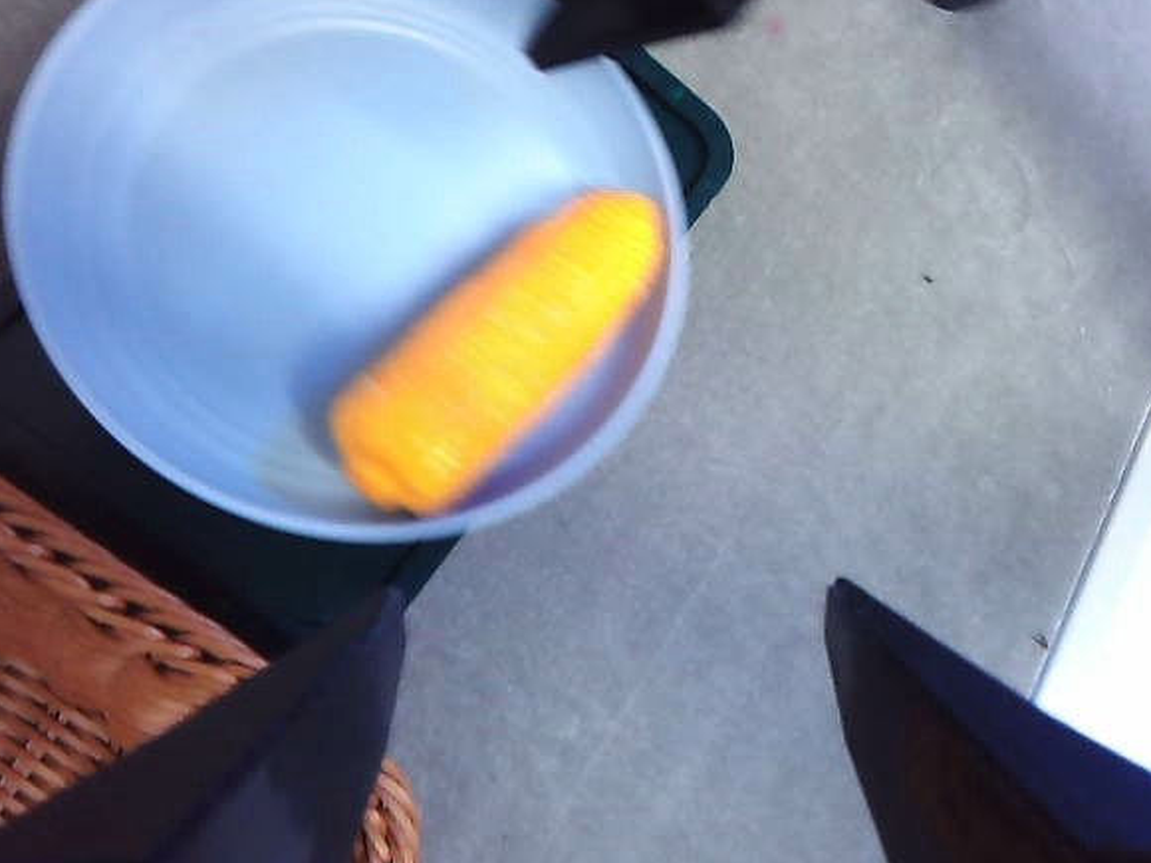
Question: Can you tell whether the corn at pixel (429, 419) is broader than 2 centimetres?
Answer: Yes.

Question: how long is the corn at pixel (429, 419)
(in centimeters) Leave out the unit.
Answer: 13.8

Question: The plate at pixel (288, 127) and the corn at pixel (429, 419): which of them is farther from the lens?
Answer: plate

